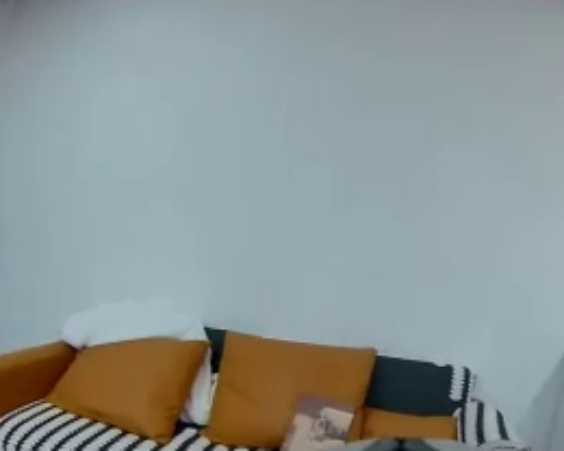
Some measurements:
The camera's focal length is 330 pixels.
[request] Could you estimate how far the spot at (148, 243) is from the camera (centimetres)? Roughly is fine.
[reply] Roughly 143 centimetres.
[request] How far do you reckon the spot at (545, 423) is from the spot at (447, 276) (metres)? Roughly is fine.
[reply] It's about 0.76 metres.
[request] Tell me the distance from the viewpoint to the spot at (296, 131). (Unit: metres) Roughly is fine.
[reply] Somewhere near 1.30 metres.
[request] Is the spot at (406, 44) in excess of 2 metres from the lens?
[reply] No
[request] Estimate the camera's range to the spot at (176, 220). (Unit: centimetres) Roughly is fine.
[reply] 140 centimetres, roughly.
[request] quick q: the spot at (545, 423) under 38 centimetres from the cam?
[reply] No
